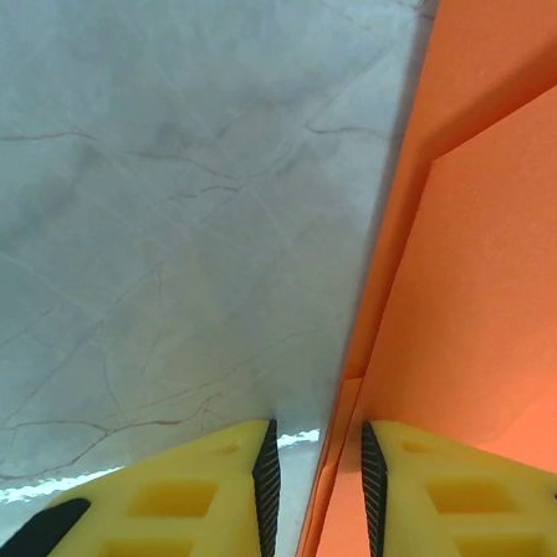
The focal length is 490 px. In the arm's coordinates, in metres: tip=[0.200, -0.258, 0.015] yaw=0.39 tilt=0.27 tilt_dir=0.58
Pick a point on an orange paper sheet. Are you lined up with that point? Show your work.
Orange paper sheet: at (550, 330)
Where the gripper would land: (318, 437)
Gap right in the picture: about 0.045 m
Gap up in the picture: about 0.019 m
Picture right, in the arm's axes = (cos(yaw), sin(yaw)) = (cos(0.39), sin(0.39)) = (0.925, 0.380)
Picture up, in the arm's axes = (-sin(yaw), cos(yaw)) = (-0.380, 0.925)
Move = gap right * picture right + gap up * picture up = 0.045 * (0.925, 0.380) + 0.019 * (-0.380, 0.925) = (0.034, 0.035) m
Goal = tip + move = (0.200, -0.258) + (0.034, 0.035) = (0.234, -0.223) m
Length of the move = sqrt(0.034^2 + 0.035^2) = 0.049 m
Lined up (within 0.02 m)? 0.049 >= 0.02, so no
